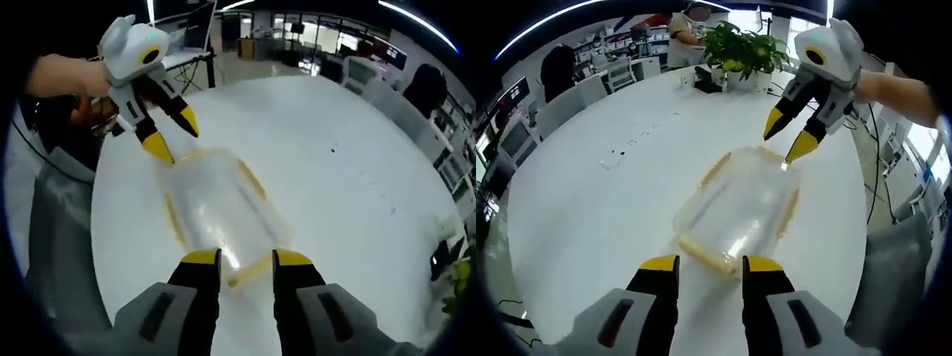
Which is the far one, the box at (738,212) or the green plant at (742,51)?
the green plant

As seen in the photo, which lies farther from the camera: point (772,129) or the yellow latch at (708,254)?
point (772,129)

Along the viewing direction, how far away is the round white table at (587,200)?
243 millimeters

